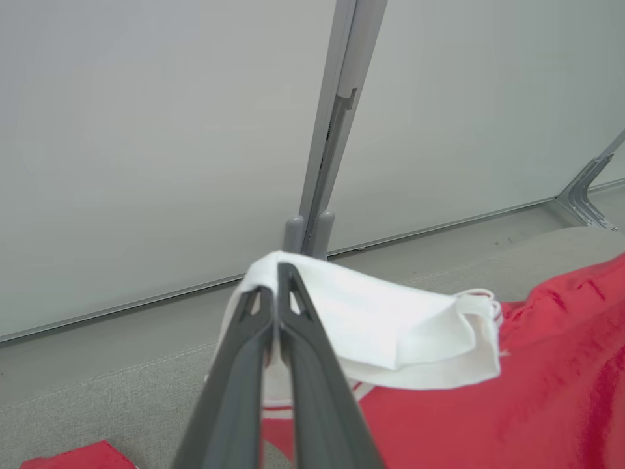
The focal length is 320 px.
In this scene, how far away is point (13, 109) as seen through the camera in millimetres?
294

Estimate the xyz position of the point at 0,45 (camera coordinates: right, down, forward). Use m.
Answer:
(-0.284, -0.175, 0.257)

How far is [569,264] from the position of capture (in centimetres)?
54.1

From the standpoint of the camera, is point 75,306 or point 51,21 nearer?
point 51,21

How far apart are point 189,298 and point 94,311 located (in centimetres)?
17.8

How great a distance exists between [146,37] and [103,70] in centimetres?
5.7

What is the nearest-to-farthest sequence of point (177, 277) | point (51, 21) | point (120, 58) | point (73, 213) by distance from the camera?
point (51, 21), point (120, 58), point (73, 213), point (177, 277)

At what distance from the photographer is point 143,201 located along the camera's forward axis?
450 millimetres

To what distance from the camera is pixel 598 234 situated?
0.621 meters

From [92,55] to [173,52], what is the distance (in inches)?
3.18

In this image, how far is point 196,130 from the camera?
41.4cm

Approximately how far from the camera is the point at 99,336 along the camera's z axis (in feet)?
1.773

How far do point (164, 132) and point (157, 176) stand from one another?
0.069 metres

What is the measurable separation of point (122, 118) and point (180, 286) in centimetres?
36.0

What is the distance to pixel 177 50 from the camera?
13.32 inches

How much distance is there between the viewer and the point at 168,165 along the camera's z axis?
43.0 cm

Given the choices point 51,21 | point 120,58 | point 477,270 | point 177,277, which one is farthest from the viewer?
point 177,277

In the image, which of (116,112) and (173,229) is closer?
(116,112)

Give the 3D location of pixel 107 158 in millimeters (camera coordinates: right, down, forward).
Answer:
(-259, -97, 380)

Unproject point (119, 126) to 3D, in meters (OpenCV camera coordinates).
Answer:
(-0.231, -0.131, 0.362)

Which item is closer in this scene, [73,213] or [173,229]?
[73,213]

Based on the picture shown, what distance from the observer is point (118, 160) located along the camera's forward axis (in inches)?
15.34

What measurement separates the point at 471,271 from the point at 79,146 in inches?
21.86
